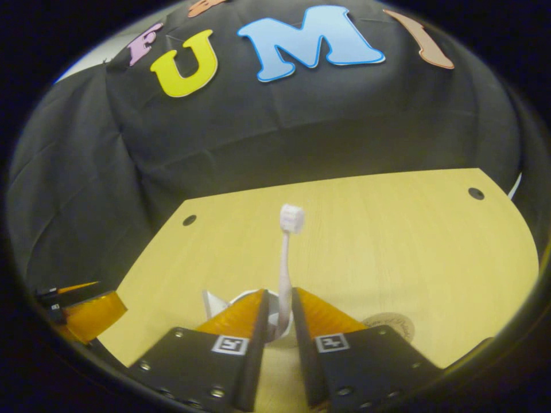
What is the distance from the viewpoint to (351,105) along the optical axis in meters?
0.399

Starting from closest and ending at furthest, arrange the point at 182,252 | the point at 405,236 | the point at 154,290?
the point at 405,236 < the point at 154,290 < the point at 182,252

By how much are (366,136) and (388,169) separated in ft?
0.474

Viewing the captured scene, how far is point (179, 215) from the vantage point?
686 mm

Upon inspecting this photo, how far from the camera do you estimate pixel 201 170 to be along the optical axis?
2.218 feet

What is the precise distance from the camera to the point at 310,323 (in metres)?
0.085

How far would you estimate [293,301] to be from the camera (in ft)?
0.396

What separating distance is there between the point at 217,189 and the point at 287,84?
51.3 cm

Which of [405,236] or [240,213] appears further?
[240,213]

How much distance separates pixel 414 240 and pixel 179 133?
0.810 metres

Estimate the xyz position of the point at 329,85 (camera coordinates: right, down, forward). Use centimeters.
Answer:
(14.0, -37.0, 37.9)

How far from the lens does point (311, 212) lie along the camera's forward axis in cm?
44.6

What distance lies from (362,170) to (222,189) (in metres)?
0.524

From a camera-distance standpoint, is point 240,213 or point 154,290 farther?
point 240,213

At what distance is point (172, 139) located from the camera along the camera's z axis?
60.9 cm

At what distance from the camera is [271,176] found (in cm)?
62.9

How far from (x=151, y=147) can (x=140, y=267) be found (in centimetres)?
57.1

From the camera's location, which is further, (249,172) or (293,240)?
(249,172)

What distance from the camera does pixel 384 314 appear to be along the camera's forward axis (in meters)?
0.180

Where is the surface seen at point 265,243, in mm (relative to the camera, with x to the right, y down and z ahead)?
(-22, 92, 395)

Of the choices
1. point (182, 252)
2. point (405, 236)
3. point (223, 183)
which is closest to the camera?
point (405, 236)

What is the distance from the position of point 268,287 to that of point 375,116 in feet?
1.776

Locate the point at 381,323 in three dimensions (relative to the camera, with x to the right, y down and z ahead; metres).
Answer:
(0.141, 0.177, 0.166)
